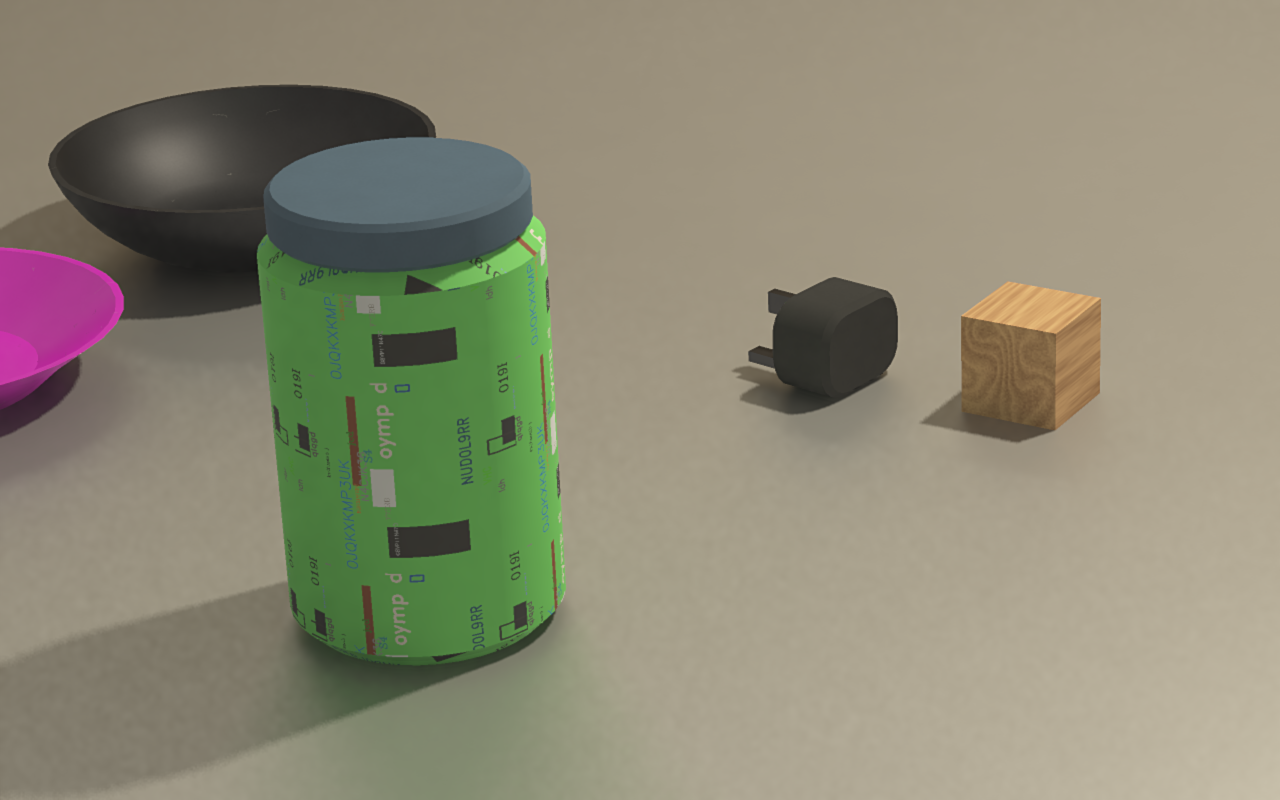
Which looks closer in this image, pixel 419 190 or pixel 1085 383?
pixel 419 190

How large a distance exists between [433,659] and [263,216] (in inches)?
12.36

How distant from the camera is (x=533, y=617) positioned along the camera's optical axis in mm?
1019

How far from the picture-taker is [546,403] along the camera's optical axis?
1005mm

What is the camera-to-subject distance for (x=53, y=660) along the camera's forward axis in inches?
40.42

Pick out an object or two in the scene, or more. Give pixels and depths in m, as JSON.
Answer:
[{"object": "cube", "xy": [1030, 355], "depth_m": 1.146}, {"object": "charger", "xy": [830, 336], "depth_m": 1.169}]

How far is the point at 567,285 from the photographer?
1.297m

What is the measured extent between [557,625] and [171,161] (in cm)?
43.3

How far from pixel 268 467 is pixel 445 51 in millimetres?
470

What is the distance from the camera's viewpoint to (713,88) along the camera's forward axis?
59.55 inches

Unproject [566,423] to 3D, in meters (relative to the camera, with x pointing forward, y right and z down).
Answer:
(1.175, -0.026, 0.008)

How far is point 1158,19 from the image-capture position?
5.181 ft

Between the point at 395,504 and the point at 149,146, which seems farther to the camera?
the point at 149,146

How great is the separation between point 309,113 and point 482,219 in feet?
1.497

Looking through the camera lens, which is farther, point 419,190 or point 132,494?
point 132,494

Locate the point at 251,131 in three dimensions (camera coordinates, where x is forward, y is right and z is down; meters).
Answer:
(1.407, -0.164, -0.113)

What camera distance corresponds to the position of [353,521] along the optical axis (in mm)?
991

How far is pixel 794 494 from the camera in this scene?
1.113 meters
